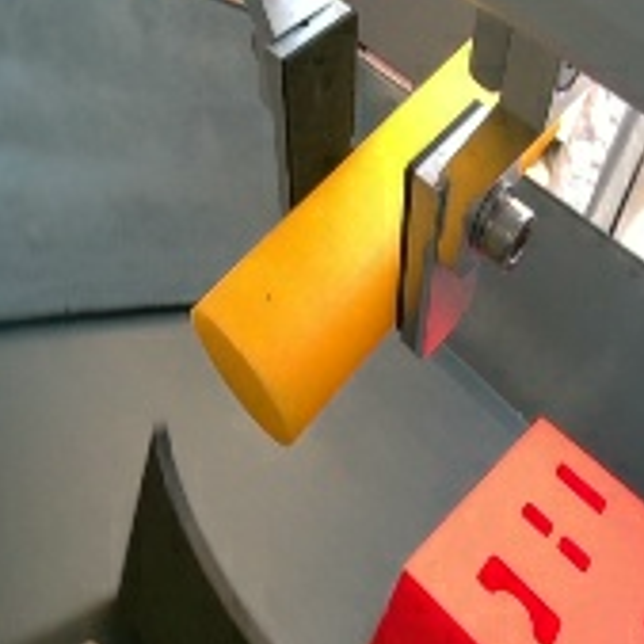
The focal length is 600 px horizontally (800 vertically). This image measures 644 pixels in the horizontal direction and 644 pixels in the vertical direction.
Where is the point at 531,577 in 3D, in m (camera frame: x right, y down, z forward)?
(0.110, 0.100, 0.301)

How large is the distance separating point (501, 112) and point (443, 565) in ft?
0.682

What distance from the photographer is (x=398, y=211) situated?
5.27 inches

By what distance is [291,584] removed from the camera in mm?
306

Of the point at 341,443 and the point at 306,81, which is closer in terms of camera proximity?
the point at 306,81

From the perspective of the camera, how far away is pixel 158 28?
0.483 metres

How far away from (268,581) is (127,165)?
255 mm

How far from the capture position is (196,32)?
514mm

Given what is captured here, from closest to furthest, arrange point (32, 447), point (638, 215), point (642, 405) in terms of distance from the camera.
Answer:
1. point (32, 447)
2. point (642, 405)
3. point (638, 215)

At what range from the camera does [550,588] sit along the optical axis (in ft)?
0.987

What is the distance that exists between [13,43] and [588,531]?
1.415ft

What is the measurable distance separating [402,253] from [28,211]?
32.4 centimetres

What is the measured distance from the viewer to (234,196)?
20.08 inches

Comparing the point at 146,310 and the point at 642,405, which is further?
the point at 642,405

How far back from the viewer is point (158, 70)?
0.476 m

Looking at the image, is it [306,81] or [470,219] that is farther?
[306,81]

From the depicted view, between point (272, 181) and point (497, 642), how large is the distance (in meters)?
0.375

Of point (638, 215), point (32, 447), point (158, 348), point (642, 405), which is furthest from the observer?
point (638, 215)

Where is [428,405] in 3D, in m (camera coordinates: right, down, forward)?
(0.092, 0.054, 0.506)

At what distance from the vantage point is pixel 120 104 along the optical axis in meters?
0.443

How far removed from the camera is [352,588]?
12.67 inches

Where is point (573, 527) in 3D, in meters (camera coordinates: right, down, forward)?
(0.154, 0.095, 0.353)

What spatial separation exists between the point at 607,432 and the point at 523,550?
253mm
